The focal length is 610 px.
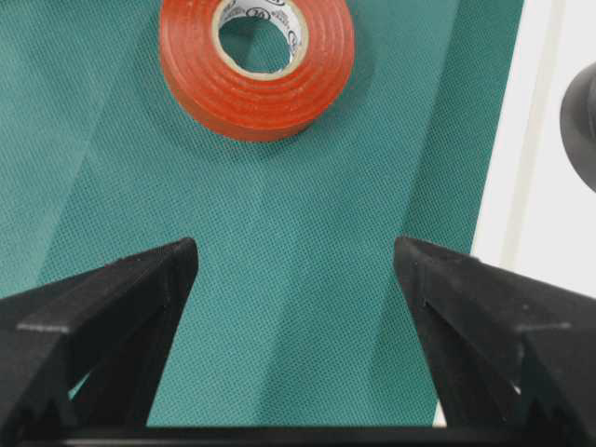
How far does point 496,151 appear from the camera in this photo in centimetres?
21.4

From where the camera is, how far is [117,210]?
22.1 centimetres

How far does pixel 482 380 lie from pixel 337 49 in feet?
0.486

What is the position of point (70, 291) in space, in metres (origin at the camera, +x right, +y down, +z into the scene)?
(-0.039, 0.011, 0.106)

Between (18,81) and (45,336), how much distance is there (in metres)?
0.164

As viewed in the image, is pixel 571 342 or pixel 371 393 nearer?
pixel 571 342

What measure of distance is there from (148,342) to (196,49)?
0.125 metres

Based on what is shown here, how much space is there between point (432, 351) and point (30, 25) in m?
0.187

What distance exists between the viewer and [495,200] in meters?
0.210

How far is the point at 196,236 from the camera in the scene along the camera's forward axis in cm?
22.7

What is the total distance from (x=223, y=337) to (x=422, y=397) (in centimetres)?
8.2

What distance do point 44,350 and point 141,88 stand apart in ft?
0.542

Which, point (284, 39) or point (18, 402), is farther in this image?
point (284, 39)

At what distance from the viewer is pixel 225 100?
0.713 ft

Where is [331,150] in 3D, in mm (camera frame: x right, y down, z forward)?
(15, -33, 244)

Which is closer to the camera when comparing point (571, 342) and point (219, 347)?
point (571, 342)

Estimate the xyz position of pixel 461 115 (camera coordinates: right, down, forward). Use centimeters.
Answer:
(7.1, -5.0, 25.9)

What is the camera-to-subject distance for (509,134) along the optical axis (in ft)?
0.707

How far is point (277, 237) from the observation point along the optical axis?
0.767 feet

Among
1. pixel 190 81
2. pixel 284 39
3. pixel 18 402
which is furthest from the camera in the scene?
pixel 284 39

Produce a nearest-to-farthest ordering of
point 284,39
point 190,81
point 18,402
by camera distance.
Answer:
point 18,402
point 190,81
point 284,39

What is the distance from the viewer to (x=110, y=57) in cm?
22.8

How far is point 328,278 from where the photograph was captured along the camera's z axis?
236 millimetres
